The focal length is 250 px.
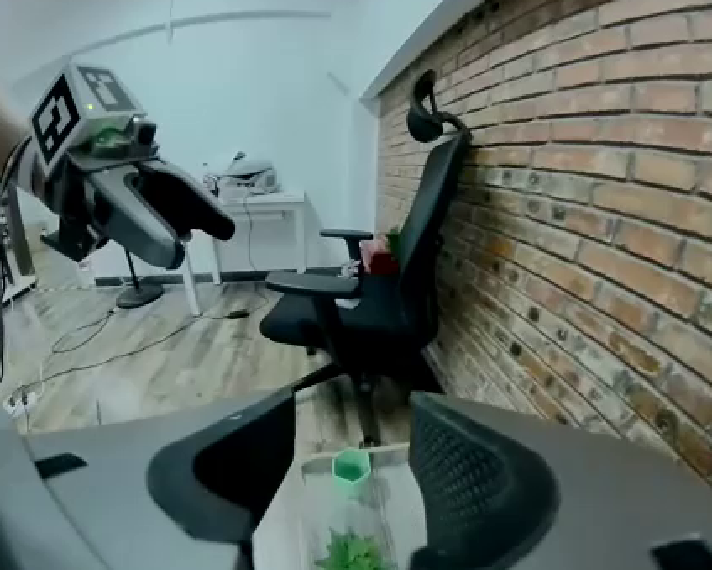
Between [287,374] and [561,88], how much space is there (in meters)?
1.417

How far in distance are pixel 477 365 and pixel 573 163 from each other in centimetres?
63.7

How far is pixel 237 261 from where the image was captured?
196.0 cm

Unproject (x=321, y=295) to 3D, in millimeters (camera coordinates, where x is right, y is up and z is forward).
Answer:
(-82, -24, 599)

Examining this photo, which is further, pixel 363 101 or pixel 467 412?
pixel 363 101

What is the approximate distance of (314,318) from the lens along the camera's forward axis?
776 mm

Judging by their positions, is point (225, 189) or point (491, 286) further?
point (225, 189)

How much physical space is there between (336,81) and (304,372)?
6.213 feet

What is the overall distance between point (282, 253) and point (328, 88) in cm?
128.4

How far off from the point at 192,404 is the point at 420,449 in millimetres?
1232

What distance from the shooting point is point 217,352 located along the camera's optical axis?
128.2cm

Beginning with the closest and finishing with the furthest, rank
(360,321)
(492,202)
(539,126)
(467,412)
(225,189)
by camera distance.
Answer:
(467,412)
(539,126)
(492,202)
(360,321)
(225,189)

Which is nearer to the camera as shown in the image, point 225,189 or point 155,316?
point 225,189

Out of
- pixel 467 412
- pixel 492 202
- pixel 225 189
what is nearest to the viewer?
pixel 467 412

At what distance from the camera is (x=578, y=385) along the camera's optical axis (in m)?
0.412

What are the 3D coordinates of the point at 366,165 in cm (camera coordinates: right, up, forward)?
(8.0, 87.2, 173.7)

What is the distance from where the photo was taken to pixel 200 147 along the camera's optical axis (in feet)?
4.954

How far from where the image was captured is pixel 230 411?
0.072 metres

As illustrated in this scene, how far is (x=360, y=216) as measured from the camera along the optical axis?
1.886 m

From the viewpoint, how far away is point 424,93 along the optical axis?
582 millimetres

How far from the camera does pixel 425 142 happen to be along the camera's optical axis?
82.0 centimetres

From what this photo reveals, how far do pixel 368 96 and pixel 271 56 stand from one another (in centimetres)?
76.9

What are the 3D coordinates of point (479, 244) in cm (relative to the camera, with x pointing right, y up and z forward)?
(38.1, 12.1, 73.1)
